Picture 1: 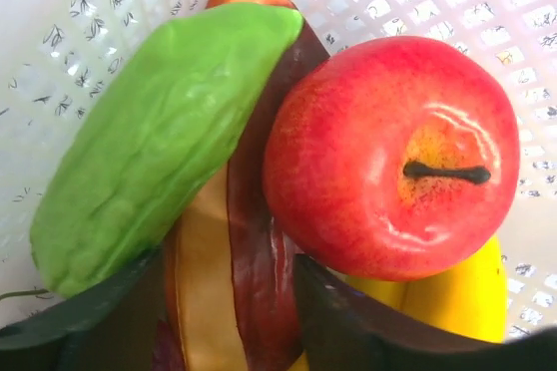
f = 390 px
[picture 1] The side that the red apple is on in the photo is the right.
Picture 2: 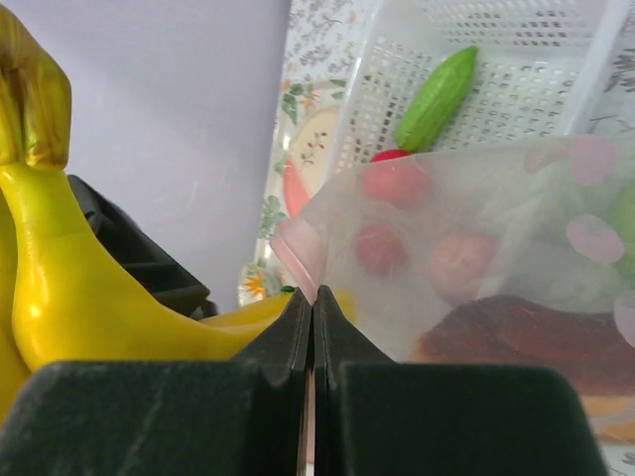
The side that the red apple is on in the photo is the right.
